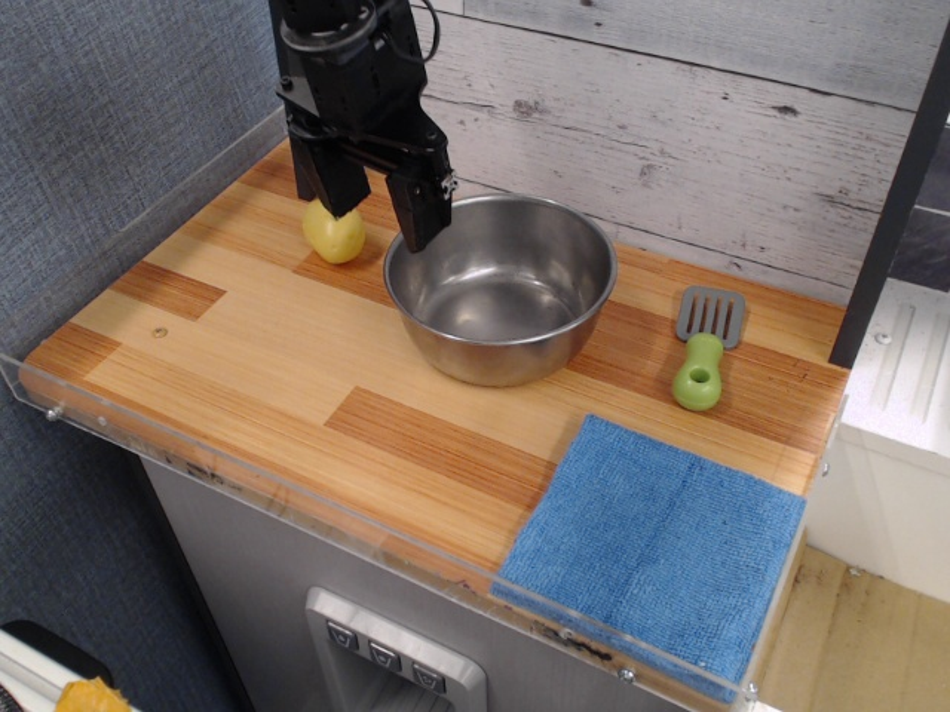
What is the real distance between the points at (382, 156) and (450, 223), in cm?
4.8
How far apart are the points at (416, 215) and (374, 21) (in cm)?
8.4
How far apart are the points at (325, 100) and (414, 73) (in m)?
0.042
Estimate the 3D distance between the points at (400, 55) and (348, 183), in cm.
8.4
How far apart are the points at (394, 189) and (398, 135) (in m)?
0.025
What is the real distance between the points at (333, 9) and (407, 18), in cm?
4.2
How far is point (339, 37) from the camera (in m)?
0.358
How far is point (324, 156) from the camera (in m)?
0.438
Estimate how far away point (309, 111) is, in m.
0.412
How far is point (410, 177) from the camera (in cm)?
39.0
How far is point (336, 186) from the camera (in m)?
0.453
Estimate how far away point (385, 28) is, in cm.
38.0
